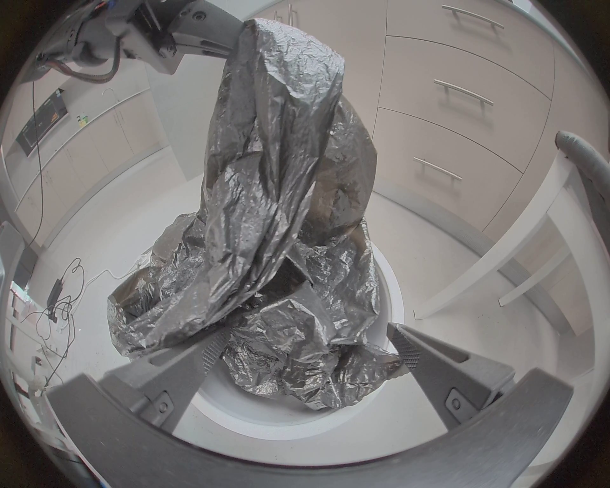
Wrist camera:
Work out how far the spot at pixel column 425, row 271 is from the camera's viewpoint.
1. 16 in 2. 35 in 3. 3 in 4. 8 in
1.
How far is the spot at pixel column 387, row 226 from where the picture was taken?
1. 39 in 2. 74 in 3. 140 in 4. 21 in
4.
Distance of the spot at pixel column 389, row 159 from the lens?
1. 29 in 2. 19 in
2.
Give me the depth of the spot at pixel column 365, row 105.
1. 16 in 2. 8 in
1.
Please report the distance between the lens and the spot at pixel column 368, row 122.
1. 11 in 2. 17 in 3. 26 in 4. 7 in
2.
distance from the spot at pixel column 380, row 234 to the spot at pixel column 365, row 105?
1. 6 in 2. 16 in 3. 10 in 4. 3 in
2.
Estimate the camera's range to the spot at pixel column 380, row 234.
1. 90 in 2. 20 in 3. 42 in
2.
